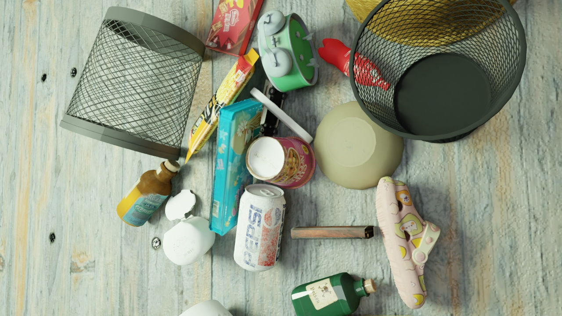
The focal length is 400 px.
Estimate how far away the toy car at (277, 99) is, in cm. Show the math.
Opposite edges: (268, 79), (265, 136)
Actual size ≈ 10.4 cm
Size in pixels = √((268 − 265)² + (136 − 79)²) = 57 px
Distance = focal length × actual size / size in pixels = 400 × 10.4 / 57 = 73.0 cm
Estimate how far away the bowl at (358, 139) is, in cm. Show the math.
Opposite edges: (322, 119), (392, 174)
Actual size ≈ 14.7 cm
Size in pixels = √((392 − 322)² + (174 − 119)²) = 89 px
Distance = focal length × actual size / size in pixels = 400 × 14.7 / 89 = 66.1 cm
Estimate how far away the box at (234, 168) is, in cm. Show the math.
Opposite edges: (241, 100), (225, 234)
Actual size ≈ 23.1 cm
Size in pixels = √((241 − 225)² + (234 − 100)²) = 135 px
Distance = focal length × actual size / size in pixels = 400 × 23.1 / 135 = 68.4 cm
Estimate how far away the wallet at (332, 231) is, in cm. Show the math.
Opposite edges: (290, 232), (373, 232)
Actual size ≈ 13.6 cm
Size in pixels = 373 − 290 = 83 px
Distance = focal length × actual size / size in pixels = 400 × 13.6 / 83 = 65.5 cm
